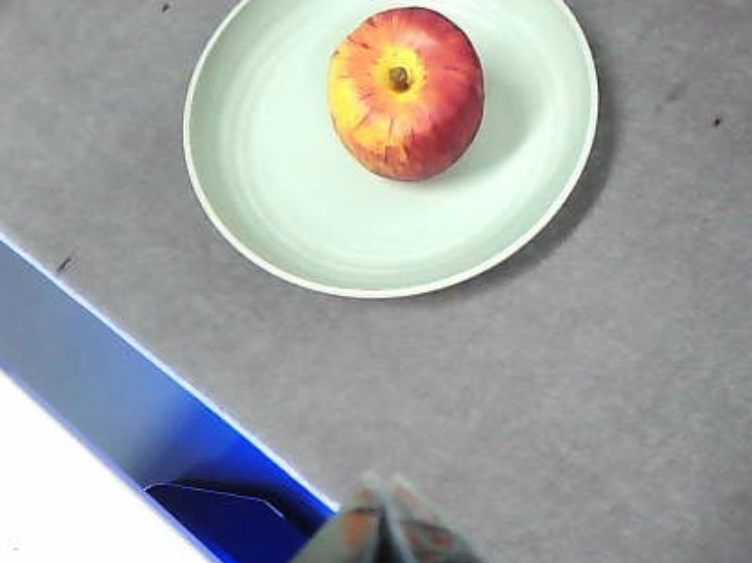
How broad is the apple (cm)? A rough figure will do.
7 centimeters.
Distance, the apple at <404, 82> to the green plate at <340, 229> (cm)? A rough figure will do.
8 centimeters.
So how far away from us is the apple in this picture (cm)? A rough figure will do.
36 centimeters.
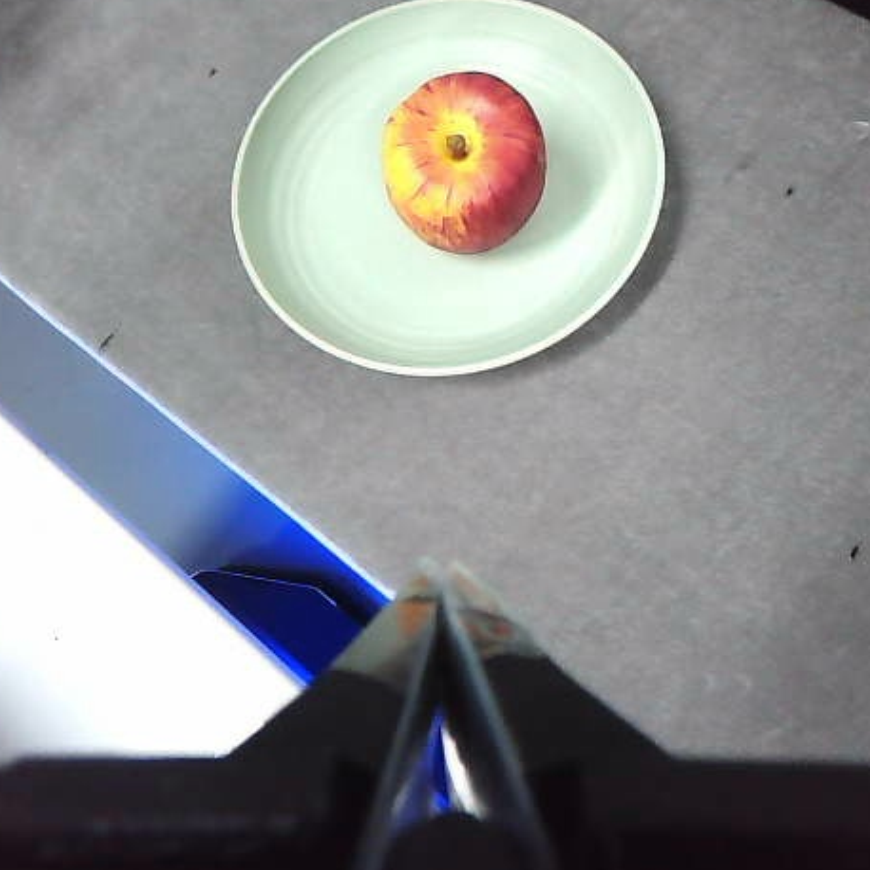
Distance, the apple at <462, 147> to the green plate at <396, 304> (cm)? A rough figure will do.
8 centimeters.
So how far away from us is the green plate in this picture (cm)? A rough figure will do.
40 centimeters.
